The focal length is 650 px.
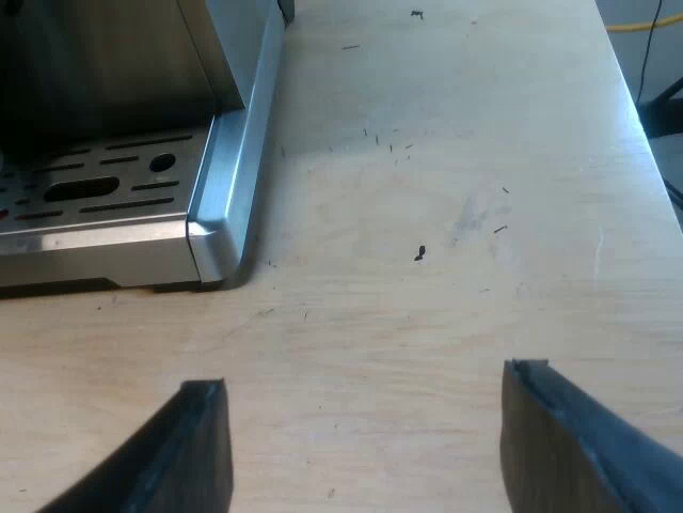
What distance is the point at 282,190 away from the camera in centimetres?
50.1

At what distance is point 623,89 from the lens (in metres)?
0.504

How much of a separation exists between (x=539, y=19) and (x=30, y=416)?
51.3 cm

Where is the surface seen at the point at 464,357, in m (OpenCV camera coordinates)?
(0.066, 0.052, 0.379)

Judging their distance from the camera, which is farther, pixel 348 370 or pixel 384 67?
pixel 384 67

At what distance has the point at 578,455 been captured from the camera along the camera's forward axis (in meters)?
0.088

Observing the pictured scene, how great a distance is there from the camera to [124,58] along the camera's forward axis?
1.494ft

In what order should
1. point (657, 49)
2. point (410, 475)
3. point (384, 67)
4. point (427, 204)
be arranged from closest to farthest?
point (410, 475), point (427, 204), point (384, 67), point (657, 49)

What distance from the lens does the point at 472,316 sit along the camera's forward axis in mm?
396

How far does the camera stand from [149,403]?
1.309 ft

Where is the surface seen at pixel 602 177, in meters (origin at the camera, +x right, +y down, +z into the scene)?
(0.172, -0.062, 0.450)

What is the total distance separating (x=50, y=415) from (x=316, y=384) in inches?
6.61

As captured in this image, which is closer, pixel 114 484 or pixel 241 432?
pixel 114 484

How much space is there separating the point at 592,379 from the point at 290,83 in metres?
0.377

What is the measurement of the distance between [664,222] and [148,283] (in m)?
0.337

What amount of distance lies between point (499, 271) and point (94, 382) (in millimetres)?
267

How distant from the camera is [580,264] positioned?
407mm

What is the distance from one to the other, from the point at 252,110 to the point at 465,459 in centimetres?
29.7

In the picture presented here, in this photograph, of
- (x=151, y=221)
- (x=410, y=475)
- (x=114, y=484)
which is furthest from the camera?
(x=151, y=221)

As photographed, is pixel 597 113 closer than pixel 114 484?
No

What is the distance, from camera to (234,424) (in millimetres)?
379

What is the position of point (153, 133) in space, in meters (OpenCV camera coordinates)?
(-0.145, -0.099, 0.480)

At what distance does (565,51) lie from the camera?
1.800 feet
